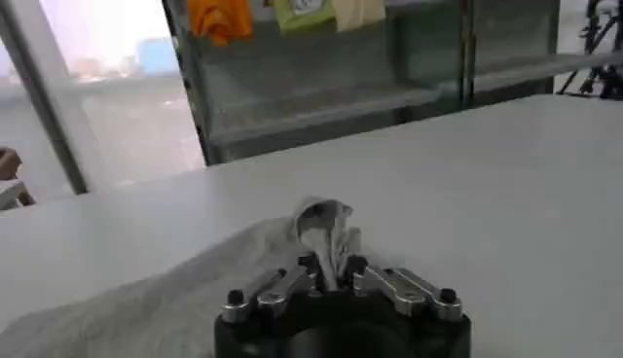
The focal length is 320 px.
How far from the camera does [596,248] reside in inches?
10.25

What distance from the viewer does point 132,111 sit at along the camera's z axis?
1.54 metres

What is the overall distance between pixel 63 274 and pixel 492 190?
0.47 m

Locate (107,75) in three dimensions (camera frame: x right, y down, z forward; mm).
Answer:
(-943, -495, 1465)

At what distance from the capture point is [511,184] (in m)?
0.38

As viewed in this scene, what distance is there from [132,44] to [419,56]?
1.30 metres

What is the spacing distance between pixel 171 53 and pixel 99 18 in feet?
1.01

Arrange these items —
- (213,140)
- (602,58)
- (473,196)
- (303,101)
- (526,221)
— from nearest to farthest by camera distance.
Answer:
1. (526,221)
2. (473,196)
3. (213,140)
4. (303,101)
5. (602,58)

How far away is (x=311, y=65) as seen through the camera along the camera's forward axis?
1468mm

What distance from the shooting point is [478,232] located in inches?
11.84

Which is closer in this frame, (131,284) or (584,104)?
(131,284)

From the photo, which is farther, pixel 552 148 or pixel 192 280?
pixel 552 148

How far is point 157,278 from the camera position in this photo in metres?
0.26

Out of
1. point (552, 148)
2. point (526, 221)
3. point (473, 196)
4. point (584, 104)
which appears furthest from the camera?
point (584, 104)

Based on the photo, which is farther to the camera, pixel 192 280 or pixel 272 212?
pixel 272 212

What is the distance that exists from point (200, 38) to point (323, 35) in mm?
530

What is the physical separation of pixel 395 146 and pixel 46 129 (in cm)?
166.1

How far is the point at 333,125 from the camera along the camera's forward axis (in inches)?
61.34

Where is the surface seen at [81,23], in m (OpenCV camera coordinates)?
(-1.000, -0.688, 1.376)

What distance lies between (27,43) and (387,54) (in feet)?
5.20

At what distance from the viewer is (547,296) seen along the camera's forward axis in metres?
0.22

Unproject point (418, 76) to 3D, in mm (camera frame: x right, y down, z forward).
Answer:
(482, -487, 1461)

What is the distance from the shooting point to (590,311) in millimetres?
210
